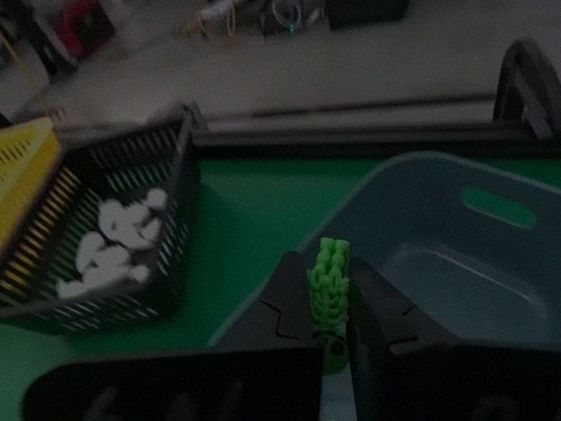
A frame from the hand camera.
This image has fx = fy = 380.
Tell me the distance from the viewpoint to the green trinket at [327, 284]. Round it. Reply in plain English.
From the viewpoint of this photo, the green trinket at [327, 284] is 0.09 m away.

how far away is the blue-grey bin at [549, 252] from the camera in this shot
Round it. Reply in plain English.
Relative to the camera, the blue-grey bin at [549, 252] sits at a depth of 0.15 m.

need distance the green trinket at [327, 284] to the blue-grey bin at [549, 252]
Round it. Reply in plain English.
The green trinket at [327, 284] and the blue-grey bin at [549, 252] are 0.11 m apart.

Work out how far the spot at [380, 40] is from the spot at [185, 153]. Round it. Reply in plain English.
The distance separating the spot at [380, 40] and the spot at [185, 153] is roughly 2.19 m.

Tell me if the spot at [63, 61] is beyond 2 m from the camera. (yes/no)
Yes

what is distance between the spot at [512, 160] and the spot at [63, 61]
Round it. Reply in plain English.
The distance from the spot at [512, 160] to the spot at [63, 61] is 3.32 m.

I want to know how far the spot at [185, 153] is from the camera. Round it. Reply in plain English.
The estimated depth of the spot at [185, 153] from the camera is 0.26 m.

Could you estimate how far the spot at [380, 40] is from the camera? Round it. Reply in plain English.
Seen from the camera, the spot at [380, 40] lies at a depth of 2.14 m.

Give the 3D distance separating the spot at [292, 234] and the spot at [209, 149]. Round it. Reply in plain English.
The real-world distance between the spot at [292, 234] and the spot at [209, 149] is approximately 0.12 m.

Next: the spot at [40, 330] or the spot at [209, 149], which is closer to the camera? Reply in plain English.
Checking the spot at [40, 330] against the spot at [209, 149], the one with less depth is the spot at [40, 330].

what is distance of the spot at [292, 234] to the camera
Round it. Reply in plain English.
The spot at [292, 234] has a depth from the camera of 0.25 m.

